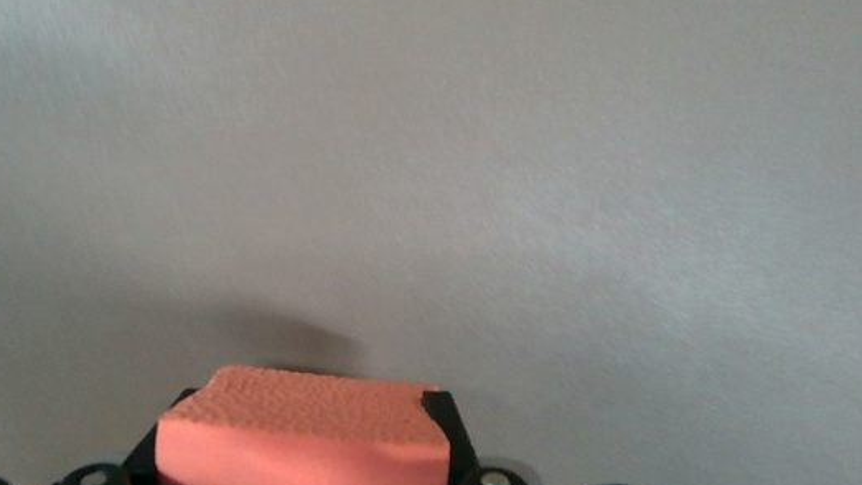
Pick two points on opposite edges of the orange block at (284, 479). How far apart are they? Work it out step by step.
Real span: about 5.4 cm
Endpoints: (161, 476), (446, 483)
Apparent span = sqrt((446 - 161)^2 + (483 - 476)^2) = 285 px
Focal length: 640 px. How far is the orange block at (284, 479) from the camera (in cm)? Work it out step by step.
Depth = focal length * real span / apparent span = 640 * 5.4 / 285 = 12.1 cm
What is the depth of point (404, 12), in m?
0.200
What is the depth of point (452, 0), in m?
0.202
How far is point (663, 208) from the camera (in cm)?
21.3
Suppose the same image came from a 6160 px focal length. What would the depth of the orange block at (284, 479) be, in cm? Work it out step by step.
Depth = focal length * real span / apparent span = 6160 * 5.4 / 285 = 116.7 cm
